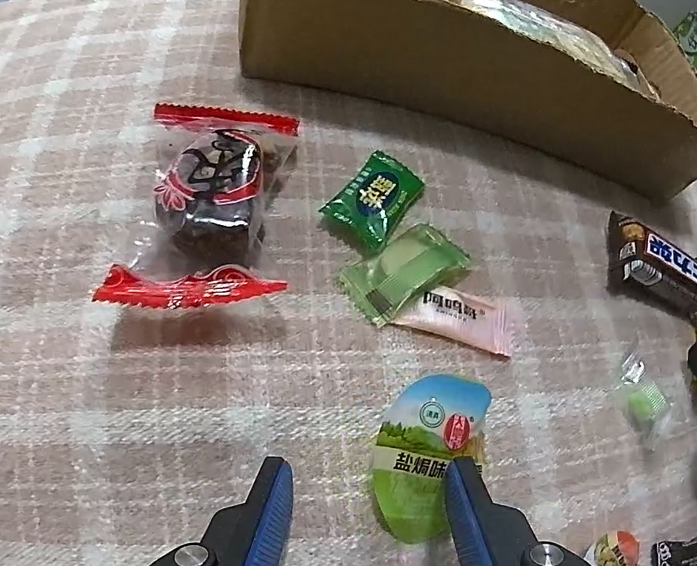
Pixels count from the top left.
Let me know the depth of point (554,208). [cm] 19.6 cm
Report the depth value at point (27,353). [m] 0.118 m
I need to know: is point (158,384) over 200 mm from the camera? No
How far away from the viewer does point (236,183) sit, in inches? 5.1 in
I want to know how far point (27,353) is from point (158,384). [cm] 4.8 cm
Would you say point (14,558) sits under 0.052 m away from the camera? No
